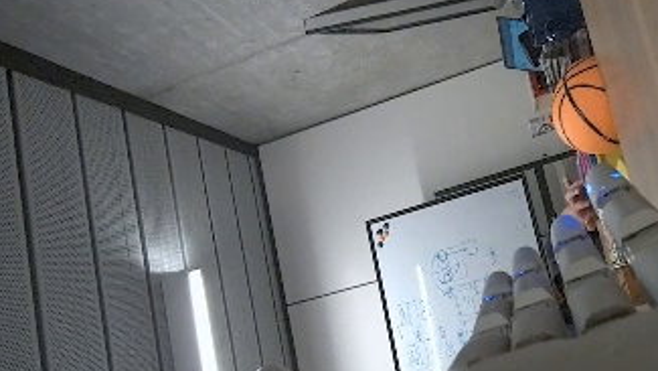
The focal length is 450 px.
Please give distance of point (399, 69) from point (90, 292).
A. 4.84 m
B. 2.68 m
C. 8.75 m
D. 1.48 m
D.
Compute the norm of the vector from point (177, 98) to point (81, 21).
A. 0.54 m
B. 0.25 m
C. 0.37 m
A.
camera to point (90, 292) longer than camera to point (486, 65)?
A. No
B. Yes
A.
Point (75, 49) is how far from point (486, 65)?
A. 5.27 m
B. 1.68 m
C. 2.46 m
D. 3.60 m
B.
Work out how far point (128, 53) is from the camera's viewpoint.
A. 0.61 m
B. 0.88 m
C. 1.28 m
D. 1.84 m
D.
